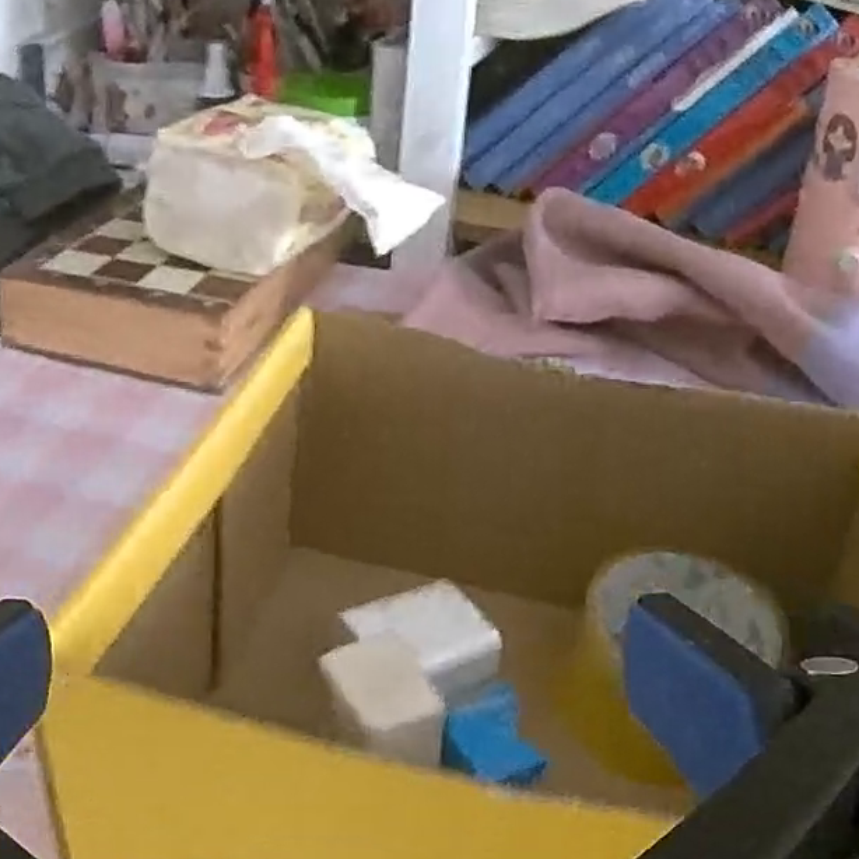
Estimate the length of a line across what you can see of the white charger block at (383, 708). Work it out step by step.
Actual span ≈ 3.0 cm
Edges: (342, 724), (433, 689)
Span in the image = √((433 − 342)² + (724 − 689)²) = 97 px
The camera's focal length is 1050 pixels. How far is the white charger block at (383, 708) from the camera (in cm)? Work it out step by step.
Depth = focal length × actual span ÷ span in the image = 1050 × 3.0 ÷ 97 = 32.5 cm
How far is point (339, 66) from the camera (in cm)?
85.0
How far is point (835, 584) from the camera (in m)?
0.37
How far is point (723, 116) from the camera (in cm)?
70.0
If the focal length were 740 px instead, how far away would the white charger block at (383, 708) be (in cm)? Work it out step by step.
Depth = focal length × actual span ÷ span in the image = 740 × 3.0 ÷ 97 = 22.9 cm
